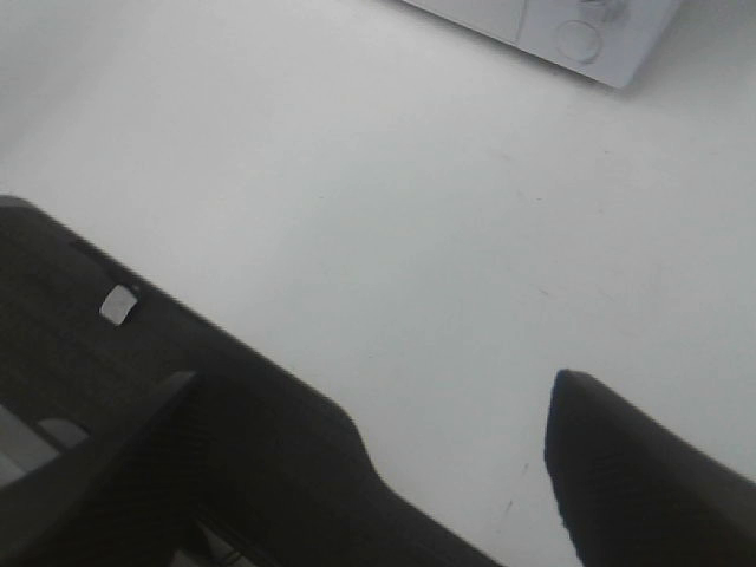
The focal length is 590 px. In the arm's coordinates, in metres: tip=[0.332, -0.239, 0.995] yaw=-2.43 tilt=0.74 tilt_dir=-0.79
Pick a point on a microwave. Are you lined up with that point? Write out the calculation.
Microwave: at (603, 40)
Going straight down, the gripper lands at: (391, 465)
Gap right in the image ≈ 0.157 m
Gap up in the image ≈ 0.294 m
Image right, in the arm's axes = (cos(yaw), sin(yaw)) = (cos(-2.43), sin(-2.43)) = (-0.757, -0.653)
Image up, in the arm's axes = (-sin(yaw), cos(yaw)) = (0.653, -0.757)
Move = gap right × image right + gap up × image up = 0.157 × (-0.757, -0.653) + 0.294 × (0.653, -0.757) = (0.073, -0.325) m
New position = tip + move = (0.332, -0.239) + (0.073, -0.325) = (0.405, -0.564) m
Length of the move = √(0.073² + (-0.325)²) = 0.333 m
Lined up (within 0.02 m)? 0.333 ≥ 0.02, so no
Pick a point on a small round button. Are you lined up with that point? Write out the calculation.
Small round button: at (579, 40)
Going straight down, the gripper lands at: (391, 465)
Gap right in the image ≈ 0.143 m
Gap up in the image ≈ 0.302 m
Image right, in the arm's axes = (cos(yaw), sin(yaw)) = (cos(-2.43), sin(-2.43)) = (-0.757, -0.653)
Image up, in the arm's axes = (-sin(yaw), cos(yaw)) = (0.653, -0.757)
Move = gap right × image right + gap up × image up = 0.143 × (-0.757, -0.653) + 0.302 × (0.653, -0.757) = (0.089, -0.322) m
New position = tip + move = (0.332, -0.239) + (0.089, -0.322) = (0.421, -0.561) m
Length of the move = √(0.089² + (-0.322)²) = 0.334 m
Lined up (within 0.02 m)? 0.334 ≥ 0.02, so no
